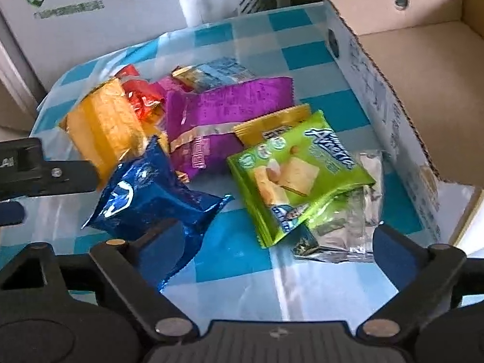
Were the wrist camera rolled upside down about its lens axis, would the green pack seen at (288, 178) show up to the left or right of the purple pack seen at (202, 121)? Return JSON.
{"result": "left"}
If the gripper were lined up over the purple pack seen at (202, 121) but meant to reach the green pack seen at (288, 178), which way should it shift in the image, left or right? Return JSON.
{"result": "right"}
